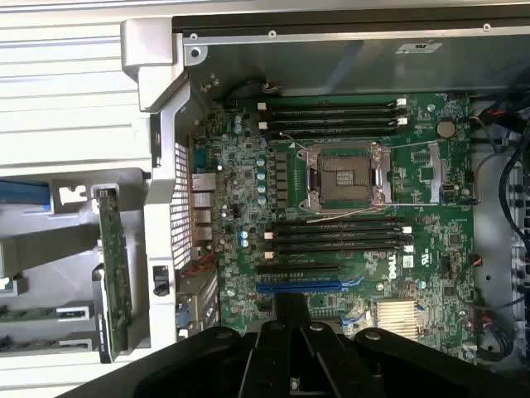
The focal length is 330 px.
Set the gripper width for the CPU socket: how wide is it, in m? Answer in a sentence.
=> I'd say 0.084 m.
Report the depth value at the CPU socket. I need it in m. Answer in a sentence.
=> It's 0.355 m away.
